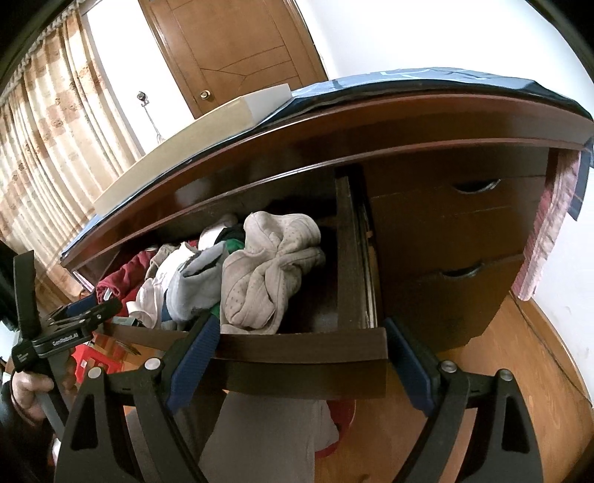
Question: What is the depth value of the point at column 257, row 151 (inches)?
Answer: The camera sees the point at column 257, row 151 at a depth of 6.4in.

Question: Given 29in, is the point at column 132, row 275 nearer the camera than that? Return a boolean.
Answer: true

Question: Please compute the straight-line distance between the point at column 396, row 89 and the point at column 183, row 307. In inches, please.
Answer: The straight-line distance between the point at column 396, row 89 and the point at column 183, row 307 is 10.2in.

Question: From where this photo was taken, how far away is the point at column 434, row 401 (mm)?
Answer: The distance between the lens and the point at column 434, row 401 is 55mm.

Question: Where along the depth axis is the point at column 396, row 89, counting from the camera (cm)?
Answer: Seen from the camera, the point at column 396, row 89 lies at a depth of 12.9cm.

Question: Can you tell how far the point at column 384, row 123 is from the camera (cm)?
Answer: The range from the camera to the point at column 384, row 123 is 13.2cm.

